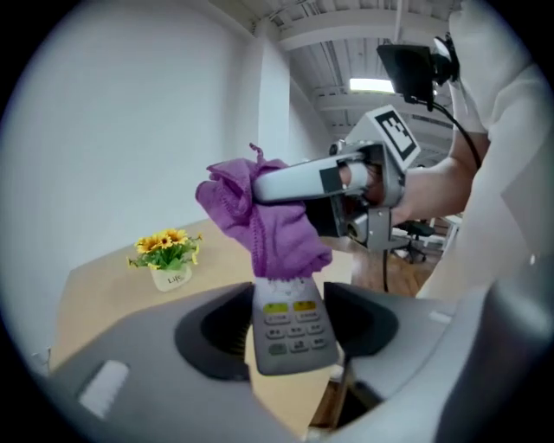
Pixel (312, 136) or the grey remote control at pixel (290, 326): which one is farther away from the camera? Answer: Pixel (312, 136)
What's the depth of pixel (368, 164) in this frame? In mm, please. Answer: 118 mm
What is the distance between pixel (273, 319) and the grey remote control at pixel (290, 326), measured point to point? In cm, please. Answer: 1.1 cm
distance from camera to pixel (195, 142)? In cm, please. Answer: 68.3 cm
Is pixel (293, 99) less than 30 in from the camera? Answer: No
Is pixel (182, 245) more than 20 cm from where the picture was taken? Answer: Yes
